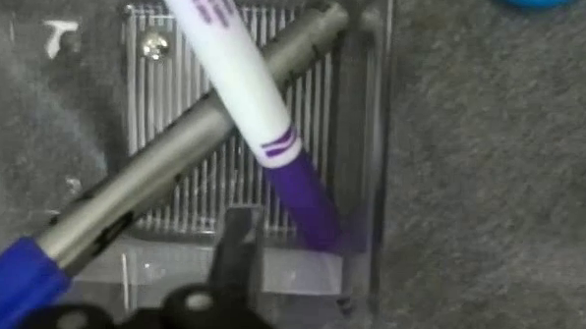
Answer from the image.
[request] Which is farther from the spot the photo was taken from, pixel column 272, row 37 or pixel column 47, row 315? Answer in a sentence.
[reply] Of pixel column 272, row 37 and pixel column 47, row 315, the one farther from the camera is pixel column 272, row 37.
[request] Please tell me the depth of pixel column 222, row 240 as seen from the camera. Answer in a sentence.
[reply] Relative to the camera, pixel column 222, row 240 sits at a depth of 14.1cm.
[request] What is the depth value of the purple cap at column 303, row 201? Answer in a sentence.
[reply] The z-distance from the camera to the purple cap at column 303, row 201 is 21.8cm.
